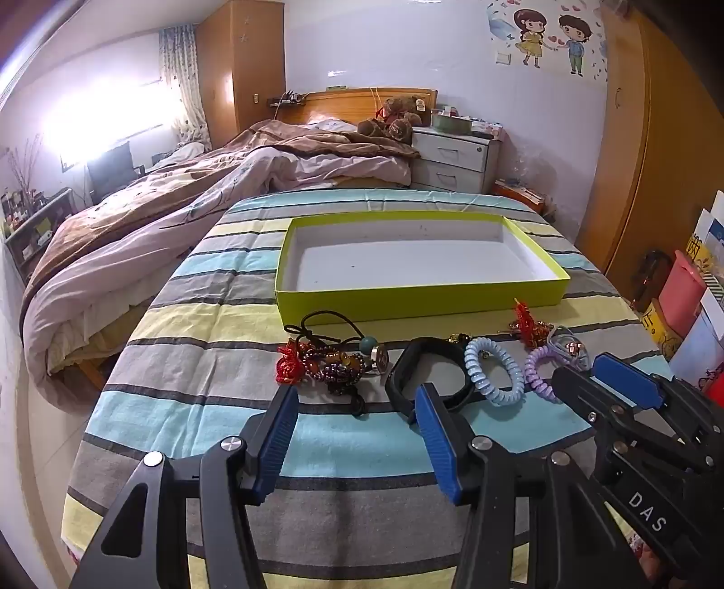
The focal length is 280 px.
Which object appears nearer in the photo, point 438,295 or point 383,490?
point 383,490

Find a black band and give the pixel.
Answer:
(430, 376)

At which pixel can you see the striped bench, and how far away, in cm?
(217, 317), 22.5 cm

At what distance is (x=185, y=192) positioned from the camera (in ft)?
2.373

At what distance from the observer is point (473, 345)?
0.583 ft

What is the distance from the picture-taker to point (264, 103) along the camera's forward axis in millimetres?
1804

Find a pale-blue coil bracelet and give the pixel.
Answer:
(493, 372)

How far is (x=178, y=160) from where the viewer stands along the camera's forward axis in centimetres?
180.2

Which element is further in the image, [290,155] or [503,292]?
[290,155]

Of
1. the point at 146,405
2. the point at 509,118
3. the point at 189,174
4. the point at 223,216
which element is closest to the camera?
the point at 146,405

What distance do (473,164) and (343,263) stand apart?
118.5 centimetres

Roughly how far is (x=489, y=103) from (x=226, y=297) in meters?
1.811

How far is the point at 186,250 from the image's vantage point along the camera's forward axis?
23.76 inches

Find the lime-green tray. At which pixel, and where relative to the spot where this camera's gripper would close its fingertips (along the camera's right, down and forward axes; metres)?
(421,297), offset (0.049, -0.050, 0.083)

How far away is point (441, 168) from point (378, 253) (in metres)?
1.184

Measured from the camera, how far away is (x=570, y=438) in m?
0.135

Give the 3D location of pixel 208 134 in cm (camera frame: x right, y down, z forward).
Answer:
(-147.7, -178.8, 200.2)

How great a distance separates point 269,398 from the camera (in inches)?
6.71

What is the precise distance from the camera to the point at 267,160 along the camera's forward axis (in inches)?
28.11

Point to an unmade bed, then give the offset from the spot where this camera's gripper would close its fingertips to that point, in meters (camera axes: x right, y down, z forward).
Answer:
(181, 195), offset (-0.579, -0.431, 0.579)

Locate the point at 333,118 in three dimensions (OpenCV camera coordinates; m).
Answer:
(-0.194, -1.505, 1.722)

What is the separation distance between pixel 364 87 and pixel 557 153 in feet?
4.639
